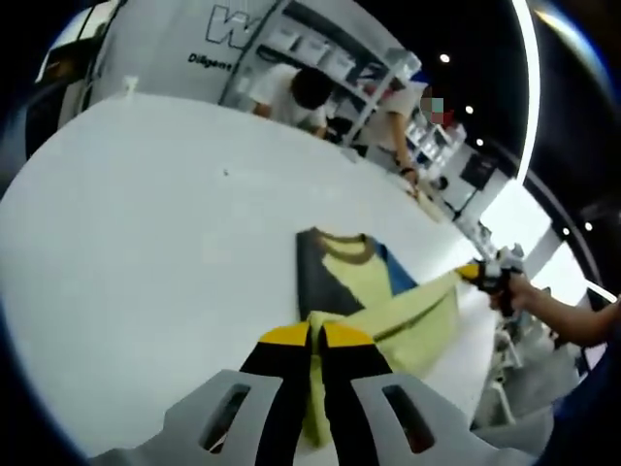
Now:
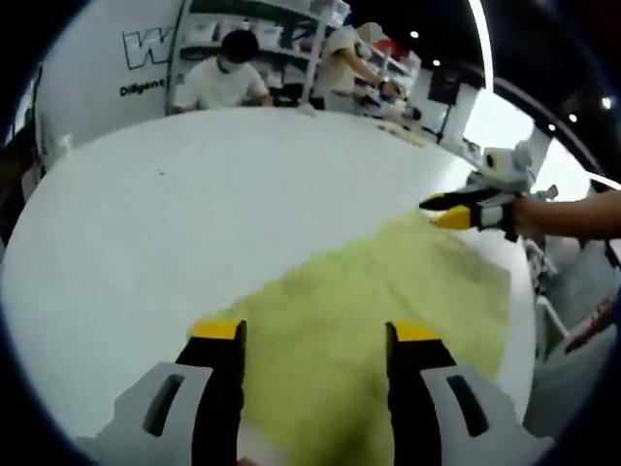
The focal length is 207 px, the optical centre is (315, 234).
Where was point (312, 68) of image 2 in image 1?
[367, 111]
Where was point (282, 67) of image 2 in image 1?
[340, 99]
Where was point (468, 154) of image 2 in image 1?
[477, 238]
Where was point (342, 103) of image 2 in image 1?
[382, 157]
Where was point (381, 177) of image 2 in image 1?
[396, 244]
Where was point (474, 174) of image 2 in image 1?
[475, 262]
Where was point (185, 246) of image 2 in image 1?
[246, 249]
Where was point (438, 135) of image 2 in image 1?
[456, 213]
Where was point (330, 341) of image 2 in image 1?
hidden
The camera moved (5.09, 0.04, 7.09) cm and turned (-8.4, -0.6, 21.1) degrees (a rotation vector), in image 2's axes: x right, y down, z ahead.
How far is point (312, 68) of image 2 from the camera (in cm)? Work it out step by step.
Same point in image 1: (367, 111)
Lens distortion: too large to triangulate
Depth ≈ 176.7 cm
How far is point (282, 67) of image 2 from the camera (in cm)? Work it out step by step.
Same point in image 1: (340, 99)
Lens distortion: too large to triangulate
Depth ≈ 203.2 cm
